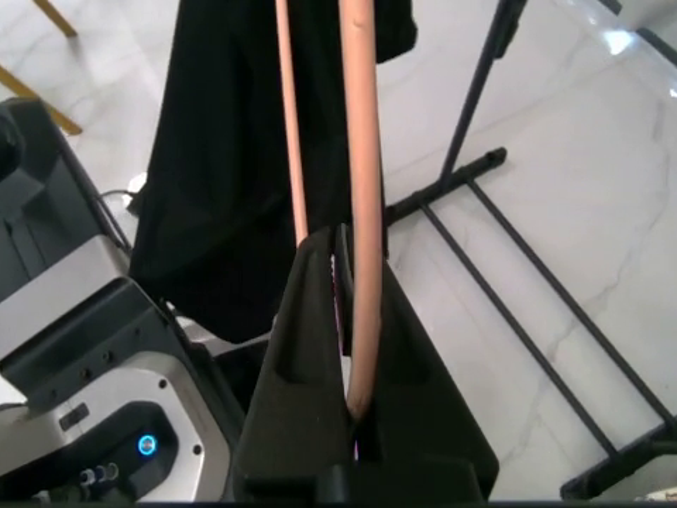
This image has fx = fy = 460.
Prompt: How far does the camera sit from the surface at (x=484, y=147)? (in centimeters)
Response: Approximately 128.1 cm

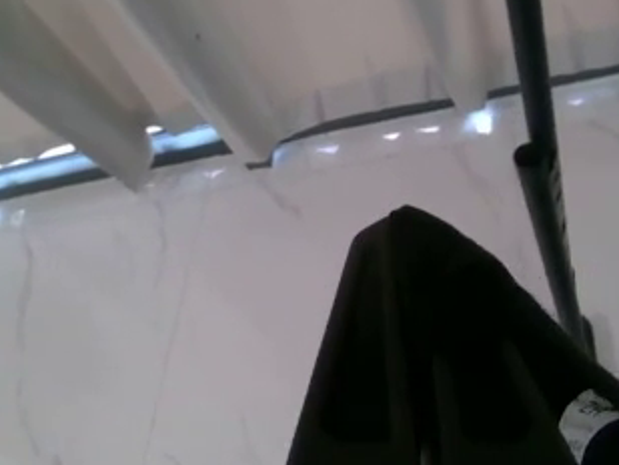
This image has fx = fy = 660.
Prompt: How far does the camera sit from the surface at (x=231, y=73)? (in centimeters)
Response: Approximately 149.1 cm

